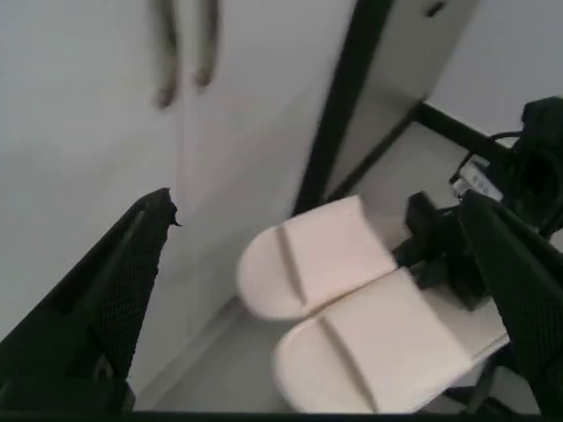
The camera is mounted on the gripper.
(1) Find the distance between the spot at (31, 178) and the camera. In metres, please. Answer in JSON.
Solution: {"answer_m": 0.184}
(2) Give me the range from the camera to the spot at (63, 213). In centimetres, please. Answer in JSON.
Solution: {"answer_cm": 20.8}
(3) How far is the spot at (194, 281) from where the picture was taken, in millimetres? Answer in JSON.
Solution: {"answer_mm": 373}
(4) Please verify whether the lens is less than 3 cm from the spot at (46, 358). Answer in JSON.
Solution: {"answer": false}
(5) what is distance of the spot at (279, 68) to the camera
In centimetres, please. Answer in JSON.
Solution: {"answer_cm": 34.9}
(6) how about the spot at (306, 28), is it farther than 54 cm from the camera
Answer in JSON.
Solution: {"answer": false}
